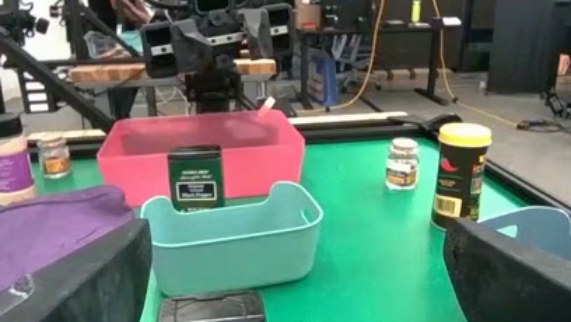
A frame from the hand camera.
### Depth reading at pixel (168, 259)? Measure in cm. No need to be exact.
~35 cm

### I'd like the distance from the camera to pixel (11, 58). Measure in cm. No need to be exact.
~66 cm

### Give me the direct distance from pixel (567, 69) to pixel (238, 214). Measure in cm. No need to be exact.
~465 cm

### quick check: pixel (238, 214) or pixel (419, 60) closer to cam?
Pixel (238, 214)

### distance camera pixel (261, 69)
Measure in cm. No need to be exact.
~58 cm

